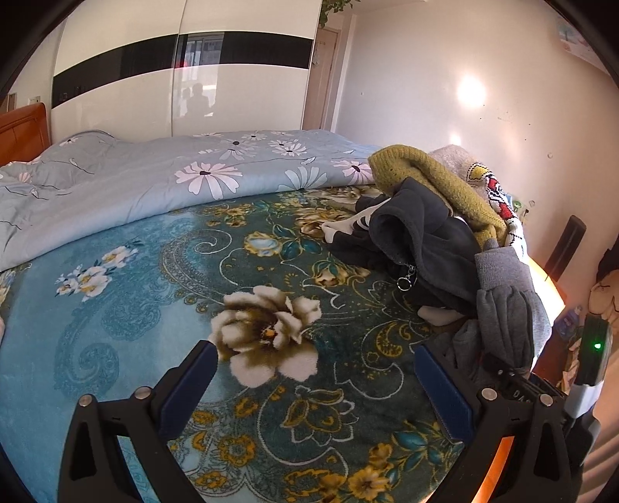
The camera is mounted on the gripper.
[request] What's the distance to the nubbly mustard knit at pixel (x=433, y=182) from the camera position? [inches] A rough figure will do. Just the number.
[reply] 13
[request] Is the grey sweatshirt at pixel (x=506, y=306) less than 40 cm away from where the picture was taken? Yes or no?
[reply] Yes.
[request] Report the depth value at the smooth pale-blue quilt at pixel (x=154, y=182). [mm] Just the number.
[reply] 510
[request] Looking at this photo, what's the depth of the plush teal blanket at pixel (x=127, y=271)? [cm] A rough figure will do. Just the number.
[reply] 35
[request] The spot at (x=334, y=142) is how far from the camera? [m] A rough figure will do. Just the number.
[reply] 1.11
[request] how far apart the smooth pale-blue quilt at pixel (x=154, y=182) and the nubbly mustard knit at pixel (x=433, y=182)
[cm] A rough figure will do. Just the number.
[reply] 66
